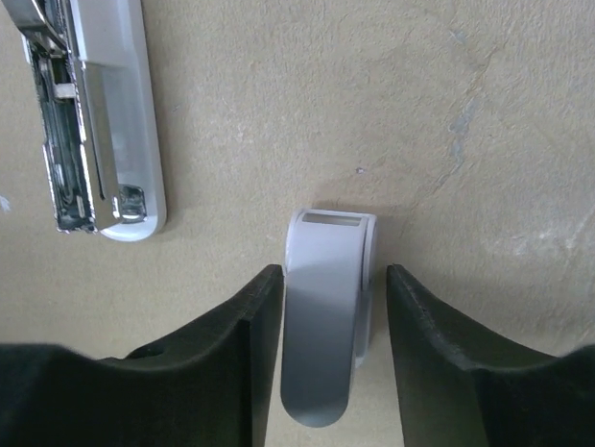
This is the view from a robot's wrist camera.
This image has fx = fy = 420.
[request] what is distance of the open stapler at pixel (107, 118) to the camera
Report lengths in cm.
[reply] 14.4 cm
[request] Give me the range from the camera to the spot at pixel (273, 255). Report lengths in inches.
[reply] 6.4 in
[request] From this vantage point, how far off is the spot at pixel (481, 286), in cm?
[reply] 14.4 cm
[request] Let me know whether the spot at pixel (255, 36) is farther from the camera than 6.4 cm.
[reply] Yes
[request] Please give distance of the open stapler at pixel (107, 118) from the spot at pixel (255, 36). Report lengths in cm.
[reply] 5.6 cm
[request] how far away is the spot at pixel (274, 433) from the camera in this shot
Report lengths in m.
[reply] 0.184 m
